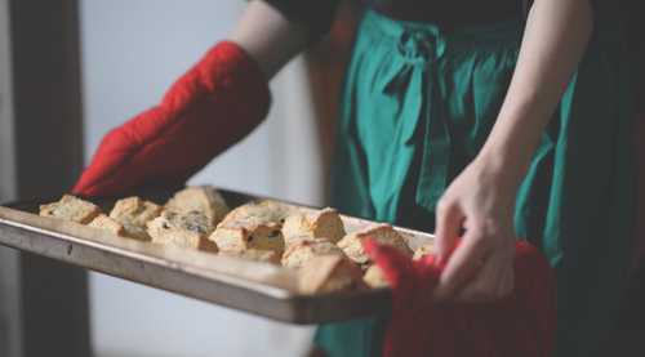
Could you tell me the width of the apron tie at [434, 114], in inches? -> About 1.3in.
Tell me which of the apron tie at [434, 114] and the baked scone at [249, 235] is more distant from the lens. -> The apron tie.
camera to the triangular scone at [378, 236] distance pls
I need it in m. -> About 0.978m.
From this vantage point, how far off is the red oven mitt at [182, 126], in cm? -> About 119.3cm.
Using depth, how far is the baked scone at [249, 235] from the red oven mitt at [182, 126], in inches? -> About 11.0in.
